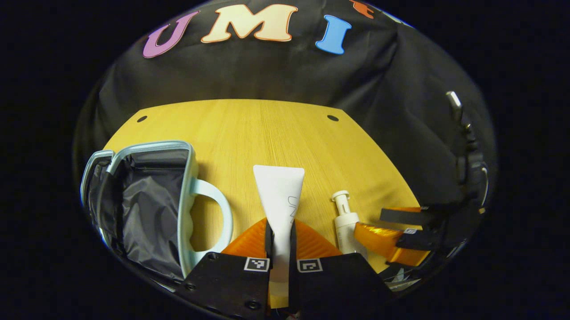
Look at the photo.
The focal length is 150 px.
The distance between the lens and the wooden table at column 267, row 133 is 16.0in.
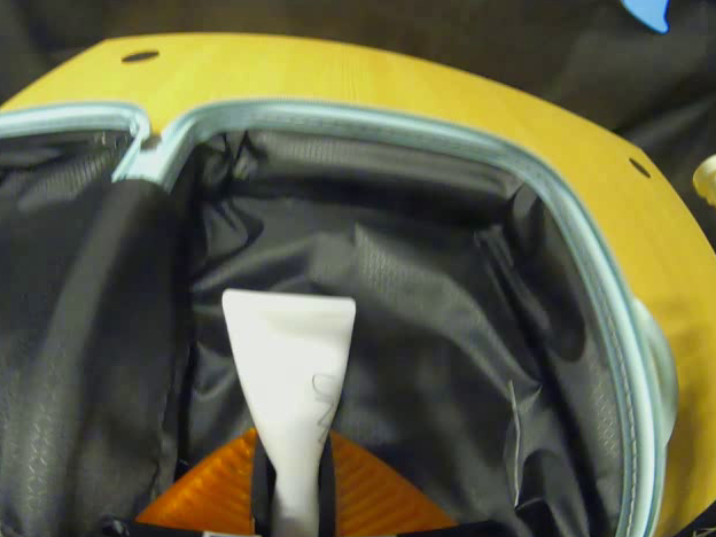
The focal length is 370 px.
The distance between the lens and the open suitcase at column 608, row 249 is 6.6in.
